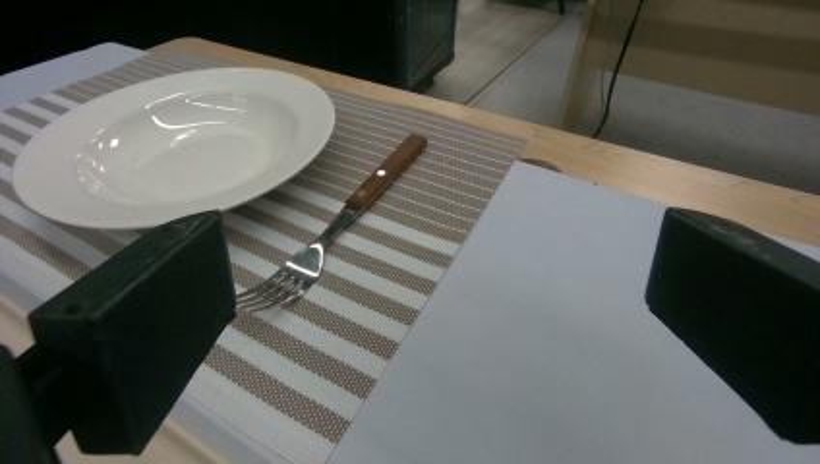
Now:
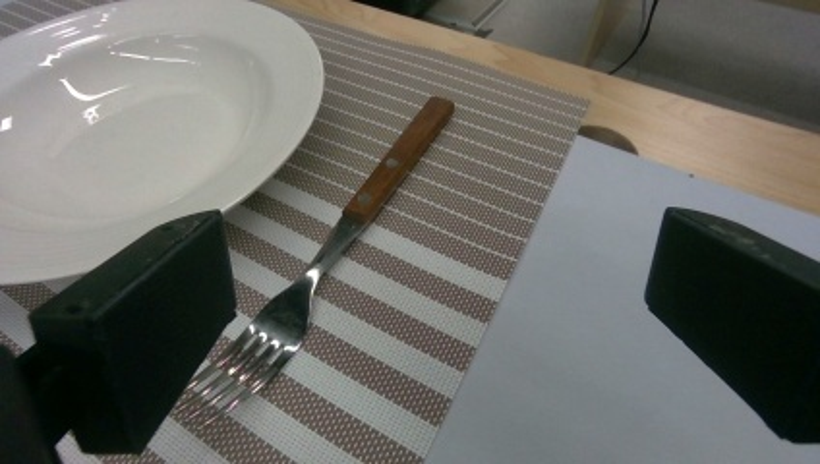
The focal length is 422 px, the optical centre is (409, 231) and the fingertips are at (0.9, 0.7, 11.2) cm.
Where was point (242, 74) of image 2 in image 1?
[277, 119]
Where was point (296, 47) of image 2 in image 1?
[316, 100]
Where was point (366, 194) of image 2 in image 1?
[362, 190]
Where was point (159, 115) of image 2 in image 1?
[216, 143]
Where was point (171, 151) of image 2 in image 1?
[223, 165]
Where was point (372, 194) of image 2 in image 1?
[366, 190]
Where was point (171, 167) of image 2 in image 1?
[223, 175]
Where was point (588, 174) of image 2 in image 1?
[523, 184]
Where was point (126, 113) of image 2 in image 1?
[193, 140]
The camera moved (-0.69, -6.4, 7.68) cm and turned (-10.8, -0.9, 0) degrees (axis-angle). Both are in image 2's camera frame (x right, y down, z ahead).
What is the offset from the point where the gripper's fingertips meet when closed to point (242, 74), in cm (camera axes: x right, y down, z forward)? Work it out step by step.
Match in image 1: (277, 119)
Lens distortion: small
Corrected for the turn = (277, 119) rotated by (10.8, 0.9, 0) degrees = (275, 29)
Disparity in y = 29 - 74 = -45 px
Pixels from centre = 29 - 231 = -202 px
Depth = (focal length * move down - pixels from centre * move ahead) / disparity = (422 * (-6.4) - (-202) * 7.68) / (-45) = (-2700.8 - (-1551.36)) / (-45) = -1149.44 / (-45) = 25.5 cm
Right of the camera = (x - centre x) * depth / focal length = (242 - 409) * 25.5 / 422 = -10.1 cm
Down from the camera = (y - centre y) * depth / focal length = (74 - 231) * 25.5 / 422 = -9.5 cm
From the fingertips = (right, down, depth) - fingertips = (-10.1, -9.5, 25.5) - (0.9, 0.7, 11.2) = (-11.0, -10.2, 14.3) cm
Between the fingers? no
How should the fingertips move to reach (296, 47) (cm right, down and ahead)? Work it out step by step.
Match in image 1: (316, 100)
Lens distortion: small
Corrected for the turn = (316, 100) rotated by (10.8, 0.9, 0) degrees = (316, 7)
Disparity in y = 7 - 47 = -40 px
Pixels from centre = 7 - 231 = -224 px
Depth = (focal length * move down - pixels from centre * move ahead) / disparity = (422 * (-6.4) - (-224) * 7.68) / (-40) = (-2700.8 - (-1720.32)) / (-40) = -980.48 / (-40) = 24.5 cm
Right of the camera = (x - centre x) * depth / focal length = (296 - 409) * 24.5 / 422 = -6.6 cm
Down from the camera = (y - centre y) * depth / focal length = (47 - 231) * 24.5 / 422 = -10.7 cm
From the fingertips = (right, down, depth) - fingertips = (-6.6, -10.7, 24.5) - (0.9, 0.7, 11.2) = (-7.5, -11.4, 13.3) cm
Between the fingers? no
